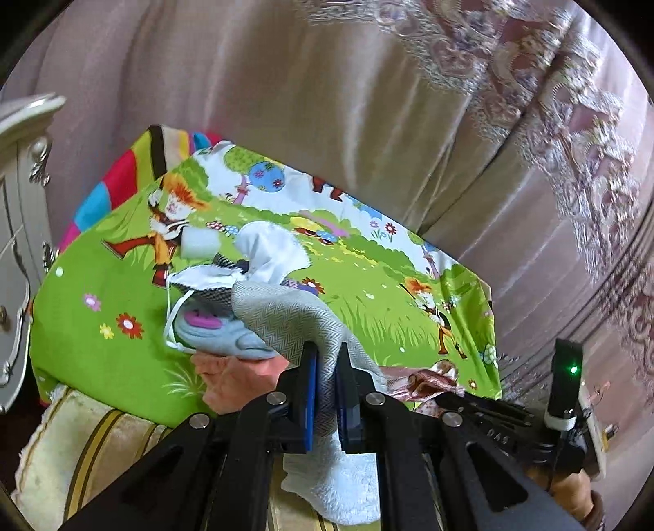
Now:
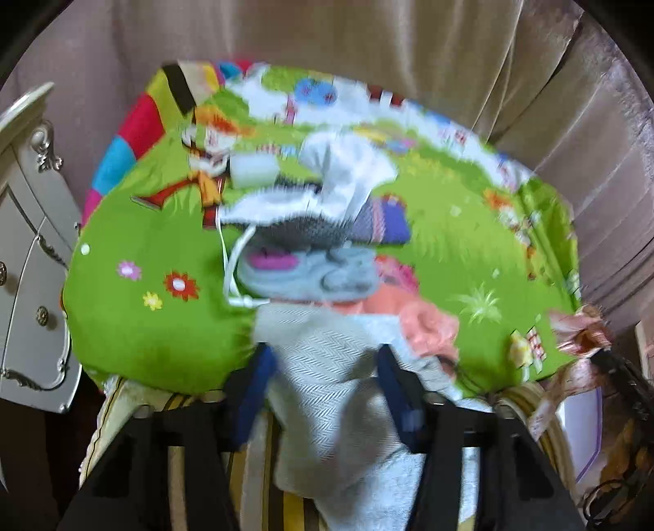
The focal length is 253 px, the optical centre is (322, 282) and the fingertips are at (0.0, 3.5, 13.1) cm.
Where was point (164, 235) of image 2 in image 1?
[122, 281]
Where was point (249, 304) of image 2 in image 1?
[181, 350]
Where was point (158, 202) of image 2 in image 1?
[121, 252]
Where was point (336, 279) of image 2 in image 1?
[247, 341]
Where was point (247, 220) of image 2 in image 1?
[187, 285]
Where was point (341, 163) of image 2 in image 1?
[266, 251]
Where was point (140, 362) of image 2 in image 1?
[89, 378]
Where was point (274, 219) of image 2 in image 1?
[208, 289]
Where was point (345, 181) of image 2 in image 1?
[266, 266]
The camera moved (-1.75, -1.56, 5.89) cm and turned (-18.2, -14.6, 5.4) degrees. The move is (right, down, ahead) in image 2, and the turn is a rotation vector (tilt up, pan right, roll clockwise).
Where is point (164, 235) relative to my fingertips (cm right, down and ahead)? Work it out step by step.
In image 1: (122, 281)
Lens distortion: too large to triangulate
Depth ≈ 21.2 cm
Right of the camera ≈ -15.6 cm
Down from the camera ≈ -4.6 cm
Offset = (right, down, depth) − fingertips = (-15.6, -4.6, 21.2) − (0.0, 3.5, 13.1) = (-15.6, -8.1, 8.1) cm
Between the fingers? no
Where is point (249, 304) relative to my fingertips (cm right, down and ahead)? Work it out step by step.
In image 1: (181, 350)
Lens distortion: too large to triangulate
Depth ≈ 17.6 cm
Right of the camera = (x − centre x) × depth / focal length = (249 − 322) × 17.6 / 253 = -5.1 cm
Down from the camera = (y − centre y) × depth / focal length = (304 − 282) × 17.6 / 253 = 1.5 cm
Offset = (right, down, depth) − fingertips = (-5.1, 1.5, 17.6) − (0.0, 3.5, 13.1) = (-5.1, -2.0, 4.5) cm
Between the fingers? no
